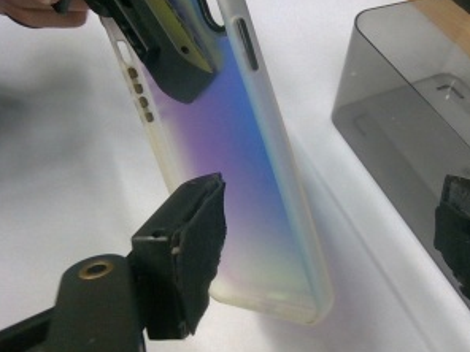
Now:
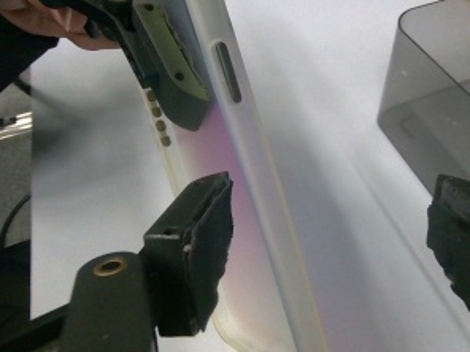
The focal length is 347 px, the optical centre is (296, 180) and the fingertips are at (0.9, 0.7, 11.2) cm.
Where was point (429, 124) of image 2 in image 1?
[381, 122]
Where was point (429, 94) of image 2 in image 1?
[381, 93]
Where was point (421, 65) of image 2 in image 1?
[376, 65]
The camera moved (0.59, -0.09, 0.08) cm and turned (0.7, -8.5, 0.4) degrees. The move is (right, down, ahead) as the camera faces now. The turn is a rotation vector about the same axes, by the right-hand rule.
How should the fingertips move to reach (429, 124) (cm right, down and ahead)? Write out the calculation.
In image 1: (381, 122)
Lens distortion: small
Corrected for the turn = (381, 122) rotated by (-0.7, 8.5, -0.4) degrees = (437, 123)
Shift in x = 437 - 429 = 8 px, too small to triangulate
Depth by eye ~ 24.2 cm
Right of the camera = (x - centre x) * depth / focal length = (429 - 296) * 24.2 / 347 = 9.3 cm
Down from the camera = (y - centre y) * depth / focal length = (124 - 180) * 24.2 / 347 = -3.9 cm
Offset = (right, down, depth) - fingertips = (9.3, -3.9, 24.2) - (0.9, 0.7, 11.2) = (8.4, -4.6, 13.0) cm
Between the fingers? no
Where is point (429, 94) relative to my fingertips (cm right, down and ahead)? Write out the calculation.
In image 1: (381, 93)
Lens distortion: small
Corrected for the turn = (381, 93) rotated by (-0.7, 8.5, -0.4) degrees = (437, 93)
Shift in x = 437 - 429 = 8 px, too small to triangulate
Depth by eye ~ 23.1 cm
Right of the camera = (x - centre x) * depth / focal length = (429 - 296) * 23.1 / 347 = 8.9 cm
Down from the camera = (y - centre y) * depth / focal length = (94 - 180) * 23.1 / 347 = -5.7 cm
Offset = (right, down, depth) - fingertips = (8.9, -5.7, 23.1) - (0.9, 0.7, 11.2) = (8.0, -6.4, 11.9) cm
Between the fingers? no
